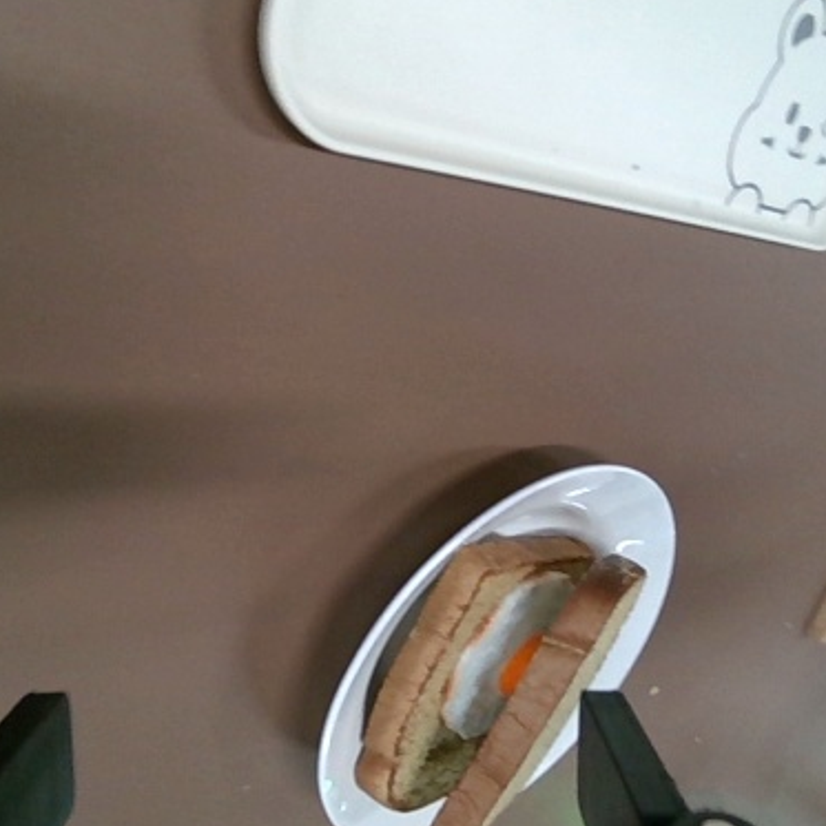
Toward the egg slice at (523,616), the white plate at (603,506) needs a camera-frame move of 4.4 centimeters to the left, 4.6 centimeters down and 3.1 centimeters back.
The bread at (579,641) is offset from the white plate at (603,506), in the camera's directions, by 2.6 centimeters to the left, 4.8 centimeters down and 6.1 centimeters back.
